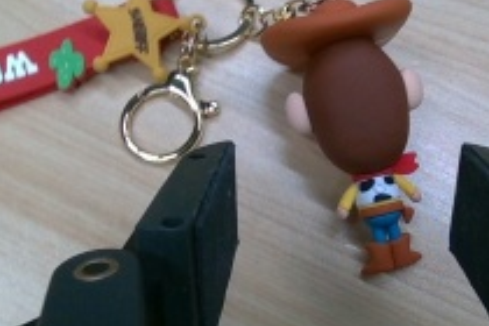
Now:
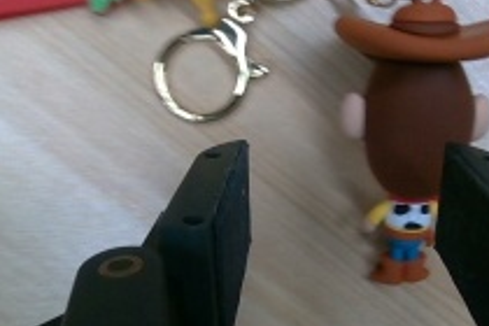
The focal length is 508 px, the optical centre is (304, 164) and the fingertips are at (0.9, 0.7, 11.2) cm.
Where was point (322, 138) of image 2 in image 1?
[283, 154]
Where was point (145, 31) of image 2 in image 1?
[108, 100]
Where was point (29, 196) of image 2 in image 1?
[12, 263]
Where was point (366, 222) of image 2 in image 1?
[339, 210]
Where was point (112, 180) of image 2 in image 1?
[90, 231]
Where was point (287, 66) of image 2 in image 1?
[236, 101]
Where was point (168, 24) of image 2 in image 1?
[127, 90]
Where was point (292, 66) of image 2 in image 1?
[241, 100]
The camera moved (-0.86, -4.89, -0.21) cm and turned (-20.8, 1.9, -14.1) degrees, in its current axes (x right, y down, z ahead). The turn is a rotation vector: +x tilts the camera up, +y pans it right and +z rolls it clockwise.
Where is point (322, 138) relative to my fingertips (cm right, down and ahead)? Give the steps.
Match in image 1: (283, 154)
Lens distortion: small
Corrected for the turn = (283, 154) rotated by (20.8, -1.9, 14.1) degrees = (291, -46)
Parallax in y = -46 - 138 = -184 px
Pixels from centre = -46 - 164 = -210 px
Depth = (focal length * move down - pixels from centre * move ahead) / parallax = (508 * (-4.89) - (-210) * (-0.21)) / (-184) = (-2484.12 - 44.1) / (-184) = -2528.22 / (-184) = 13.7 cm
Right of the camera = (x - centre x) * depth / focal length = (322 - 304) * 13.7 / 508 = 0.5 cm
Down from the camera = (y - centre y) * depth / focal length = (138 - 164) * 13.7 / 508 = -0.7 cm
From the fingertips = (right, down, depth) - fingertips = (0.5, -0.7, 13.7) - (0.9, 0.7, 11.2) = (-0.4, -1.4, 2.5) cm
Between the fingers? no
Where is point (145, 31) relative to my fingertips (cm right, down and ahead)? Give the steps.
Match in image 1: (108, 100)
Lens distortion: small
Corrected for the turn = (108, 100) rotated by (20.8, -1.9, 14.1) degrees = (109, -166)
Parallax in y = -166 - 31 = -197 px
Pixels from centre = -166 - 164 = -330 px
Depth = (focal length * move down - pixels from centre * move ahead) / parallax = (508 * (-4.89) - (-330) * (-0.21)) / (-197) = (-2484.12 - 69.3) / (-197) = -2553.42 / (-197) = 13.0 cm
Right of the camera = (x - centre x) * depth / focal length = (145 - 304) * 13.0 / 508 = -4.1 cm
Down from the camera = (y - centre y) * depth / focal length = (31 - 164) * 13.0 / 508 = -3.4 cm
From the fingertips = (right, down, depth) - fingertips = (-4.1, -3.4, 13.0) - (0.9, 0.7, 11.2) = (-5.0, -4.1, 1.8) cm
Between the fingers? no
